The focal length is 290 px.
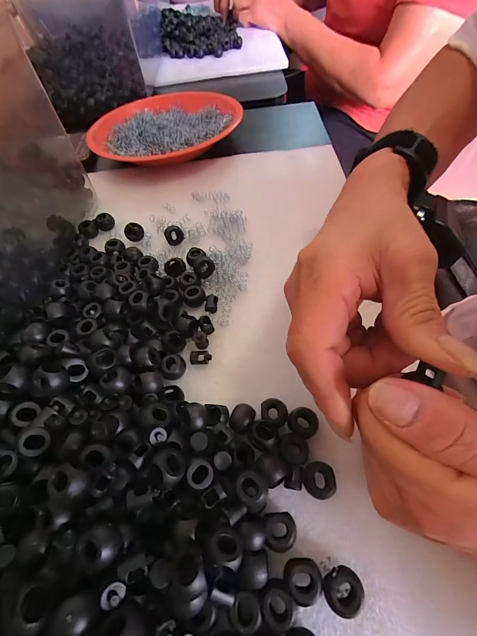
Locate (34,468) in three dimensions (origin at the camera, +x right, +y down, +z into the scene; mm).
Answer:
(-109, 81, 155)

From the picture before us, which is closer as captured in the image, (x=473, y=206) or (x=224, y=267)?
(x=224, y=267)

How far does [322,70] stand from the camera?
60.5 cm

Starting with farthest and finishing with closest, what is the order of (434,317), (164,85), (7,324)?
1. (164,85)
2. (7,324)
3. (434,317)

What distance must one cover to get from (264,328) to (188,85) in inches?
21.13

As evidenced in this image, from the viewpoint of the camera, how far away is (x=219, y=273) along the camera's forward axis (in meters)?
0.24

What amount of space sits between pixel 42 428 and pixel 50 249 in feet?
0.57

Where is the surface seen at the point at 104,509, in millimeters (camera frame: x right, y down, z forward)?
(-64, 91, 137)

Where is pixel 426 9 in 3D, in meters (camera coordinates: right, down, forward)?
(0.323, -0.531, 0.494)

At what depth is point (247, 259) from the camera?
0.828 ft

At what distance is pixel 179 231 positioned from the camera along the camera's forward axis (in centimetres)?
26.5

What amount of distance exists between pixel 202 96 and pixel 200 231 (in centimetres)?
27.6

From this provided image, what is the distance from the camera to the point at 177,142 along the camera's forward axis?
350mm

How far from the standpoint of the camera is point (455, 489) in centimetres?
9.4

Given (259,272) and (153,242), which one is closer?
(259,272)

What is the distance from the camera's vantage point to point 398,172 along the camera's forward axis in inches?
6.80

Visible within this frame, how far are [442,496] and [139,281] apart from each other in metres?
0.23

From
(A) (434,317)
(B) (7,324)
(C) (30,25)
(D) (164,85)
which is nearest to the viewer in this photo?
(A) (434,317)

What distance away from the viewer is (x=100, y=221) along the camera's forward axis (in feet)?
0.93

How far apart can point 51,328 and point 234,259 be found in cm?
14.8

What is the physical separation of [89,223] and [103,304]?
116 millimetres

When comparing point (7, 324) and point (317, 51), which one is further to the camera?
point (317, 51)

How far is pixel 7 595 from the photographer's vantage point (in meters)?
0.12
